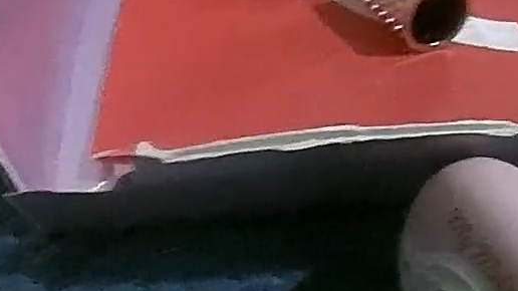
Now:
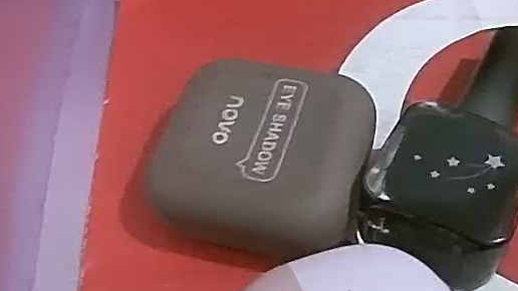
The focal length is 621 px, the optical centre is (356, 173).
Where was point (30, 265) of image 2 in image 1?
out of view
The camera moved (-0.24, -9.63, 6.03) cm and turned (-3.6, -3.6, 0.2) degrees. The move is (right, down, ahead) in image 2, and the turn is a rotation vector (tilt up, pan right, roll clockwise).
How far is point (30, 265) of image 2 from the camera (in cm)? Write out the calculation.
In image 1: out of view, so can't triangulate
Depth by eye: about 13.1 cm
